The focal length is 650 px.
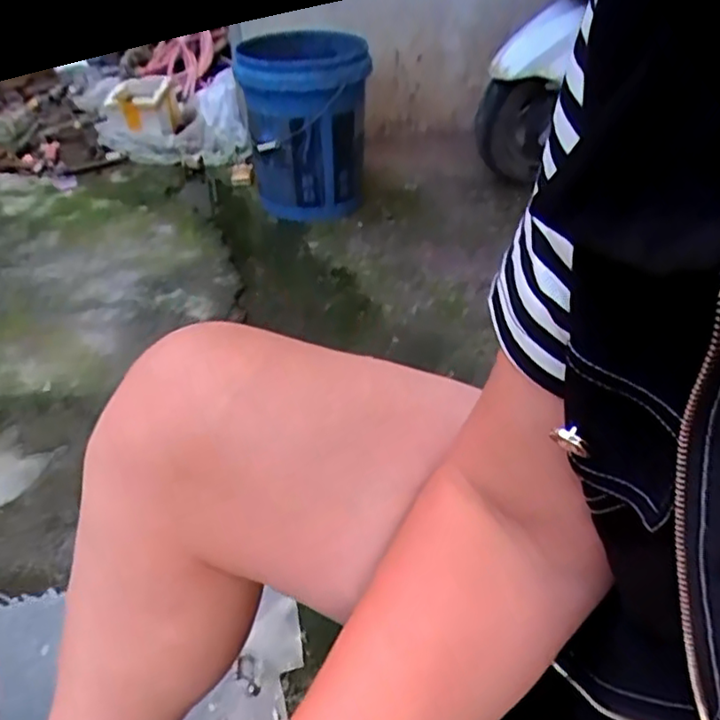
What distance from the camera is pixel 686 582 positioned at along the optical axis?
0.205 m

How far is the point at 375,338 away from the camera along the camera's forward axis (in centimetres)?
120.0

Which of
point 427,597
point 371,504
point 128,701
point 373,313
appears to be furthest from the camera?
point 373,313

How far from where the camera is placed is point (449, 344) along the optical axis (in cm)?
117.2

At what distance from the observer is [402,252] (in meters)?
1.435

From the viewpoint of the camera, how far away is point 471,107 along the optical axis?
1.843 m

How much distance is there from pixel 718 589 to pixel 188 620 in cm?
31.8

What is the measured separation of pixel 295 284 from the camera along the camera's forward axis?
4.622 feet

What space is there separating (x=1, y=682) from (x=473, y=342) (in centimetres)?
85.0

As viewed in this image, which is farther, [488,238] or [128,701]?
[488,238]

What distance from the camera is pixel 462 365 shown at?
1139 mm

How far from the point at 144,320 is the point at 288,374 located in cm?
95.1

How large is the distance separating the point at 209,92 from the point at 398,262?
36.75 inches

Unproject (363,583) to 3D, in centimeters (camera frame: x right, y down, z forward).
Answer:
(0.2, 12.8, 37.2)

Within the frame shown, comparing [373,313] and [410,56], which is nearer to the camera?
[373,313]

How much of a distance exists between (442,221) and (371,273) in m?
0.298

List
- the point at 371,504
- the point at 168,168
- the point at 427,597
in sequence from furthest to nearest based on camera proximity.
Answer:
the point at 168,168 > the point at 371,504 > the point at 427,597

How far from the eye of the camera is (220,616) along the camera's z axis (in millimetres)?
421

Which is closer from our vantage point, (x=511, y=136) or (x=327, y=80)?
(x=327, y=80)

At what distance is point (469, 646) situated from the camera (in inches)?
12.64

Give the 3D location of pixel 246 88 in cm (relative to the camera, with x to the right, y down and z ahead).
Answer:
(-23.2, -55.3, 131.7)

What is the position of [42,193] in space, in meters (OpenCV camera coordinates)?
(-0.846, -0.443, 1.724)

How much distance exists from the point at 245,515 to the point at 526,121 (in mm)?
1465
